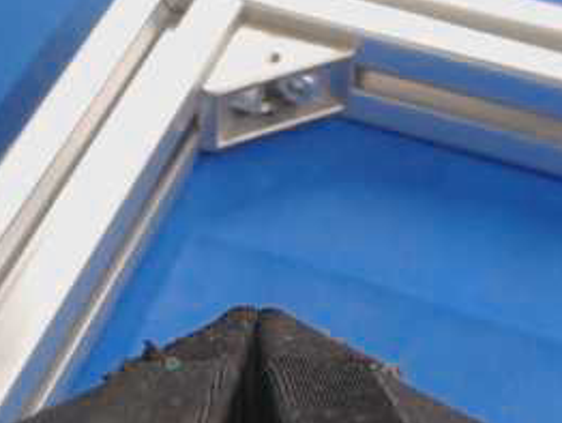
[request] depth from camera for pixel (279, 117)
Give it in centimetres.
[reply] 34.0 centimeters
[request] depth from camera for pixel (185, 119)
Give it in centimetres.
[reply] 31.8 centimeters
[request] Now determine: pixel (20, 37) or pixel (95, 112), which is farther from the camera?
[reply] Pixel (20, 37)
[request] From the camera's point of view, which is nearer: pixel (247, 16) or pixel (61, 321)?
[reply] Pixel (61, 321)
